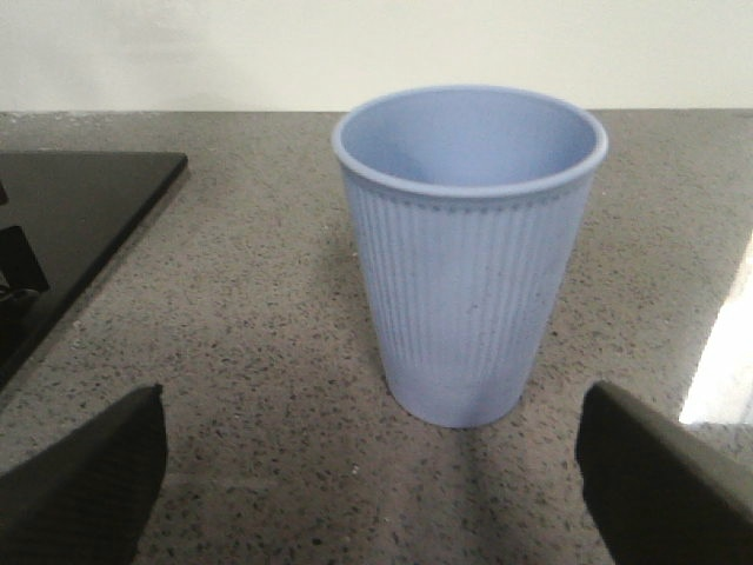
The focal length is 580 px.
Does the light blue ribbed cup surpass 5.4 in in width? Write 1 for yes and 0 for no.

0

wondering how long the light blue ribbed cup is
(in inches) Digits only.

4.4

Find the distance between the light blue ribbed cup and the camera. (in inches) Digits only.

8.5

